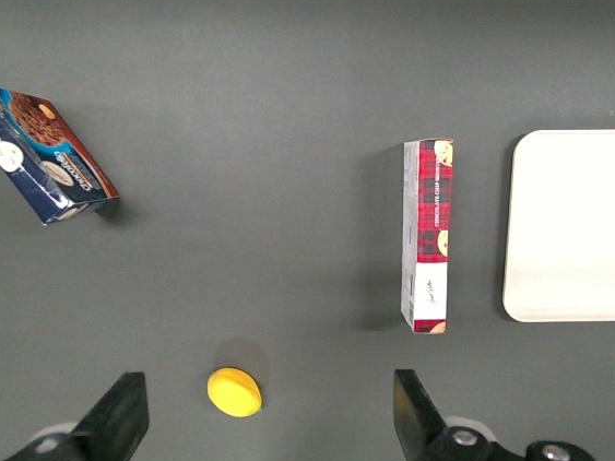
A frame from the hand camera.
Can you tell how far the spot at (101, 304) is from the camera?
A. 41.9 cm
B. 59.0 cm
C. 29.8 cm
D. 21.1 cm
B.

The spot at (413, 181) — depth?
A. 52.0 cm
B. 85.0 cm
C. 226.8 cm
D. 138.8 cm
A.

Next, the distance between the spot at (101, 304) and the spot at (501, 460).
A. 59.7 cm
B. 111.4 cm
A.

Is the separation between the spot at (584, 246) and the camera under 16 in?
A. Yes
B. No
B.

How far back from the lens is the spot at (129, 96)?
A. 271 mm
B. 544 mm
B.

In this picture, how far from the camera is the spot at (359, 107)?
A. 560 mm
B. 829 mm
A.

